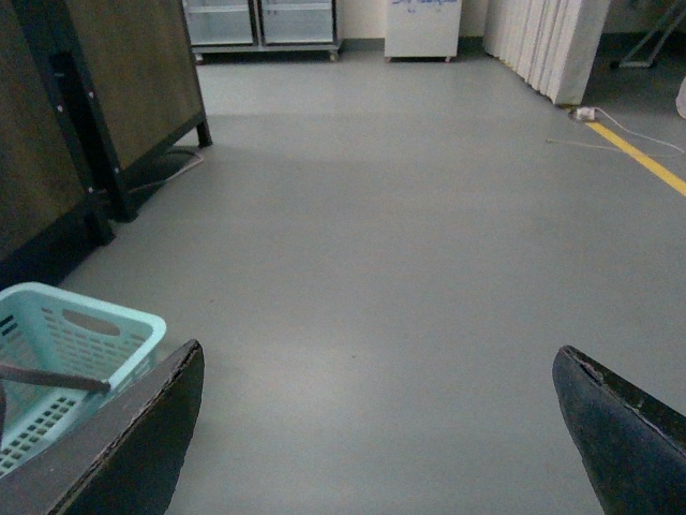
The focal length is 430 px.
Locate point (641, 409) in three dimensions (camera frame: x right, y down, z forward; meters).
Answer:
(0.053, 0.026, 0.076)

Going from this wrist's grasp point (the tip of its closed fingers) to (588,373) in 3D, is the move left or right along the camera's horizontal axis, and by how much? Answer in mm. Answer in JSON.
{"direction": "right", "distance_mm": 43}

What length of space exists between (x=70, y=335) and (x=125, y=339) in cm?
12.1

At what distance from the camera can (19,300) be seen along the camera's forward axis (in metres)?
0.663

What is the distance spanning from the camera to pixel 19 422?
27.16 inches

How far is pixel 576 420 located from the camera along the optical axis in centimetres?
9.0

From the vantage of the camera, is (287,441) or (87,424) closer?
(87,424)

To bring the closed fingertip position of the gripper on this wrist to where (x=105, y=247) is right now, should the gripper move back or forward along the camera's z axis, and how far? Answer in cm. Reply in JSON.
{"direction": "forward", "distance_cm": 104.9}

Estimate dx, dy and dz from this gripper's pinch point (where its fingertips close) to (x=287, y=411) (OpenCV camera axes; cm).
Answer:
(-10.2, 22.8, 61.7)

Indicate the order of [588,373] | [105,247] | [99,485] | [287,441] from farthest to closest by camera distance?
1. [105,247]
2. [287,441]
3. [588,373]
4. [99,485]

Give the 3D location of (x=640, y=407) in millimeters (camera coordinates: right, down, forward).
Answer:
(53, 26, 76)

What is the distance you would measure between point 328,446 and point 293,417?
0.081 meters

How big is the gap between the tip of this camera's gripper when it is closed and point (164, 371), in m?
0.046

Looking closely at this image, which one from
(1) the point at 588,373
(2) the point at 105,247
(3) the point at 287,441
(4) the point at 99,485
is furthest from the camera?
(2) the point at 105,247

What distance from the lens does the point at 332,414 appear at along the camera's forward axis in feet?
2.329

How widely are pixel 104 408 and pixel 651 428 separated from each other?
0.093 metres

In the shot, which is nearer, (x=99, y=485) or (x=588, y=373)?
(x=99, y=485)

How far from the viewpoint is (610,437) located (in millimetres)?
81

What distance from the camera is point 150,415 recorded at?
75 millimetres

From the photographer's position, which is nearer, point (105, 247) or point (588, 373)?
point (588, 373)

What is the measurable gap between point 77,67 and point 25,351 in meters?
0.695

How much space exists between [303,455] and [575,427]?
629 mm

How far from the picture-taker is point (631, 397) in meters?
0.079

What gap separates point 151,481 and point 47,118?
1148 millimetres

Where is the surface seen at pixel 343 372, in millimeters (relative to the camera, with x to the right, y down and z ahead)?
(0, 202, 785)

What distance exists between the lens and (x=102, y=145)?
1.109 metres

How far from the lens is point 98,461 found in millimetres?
63
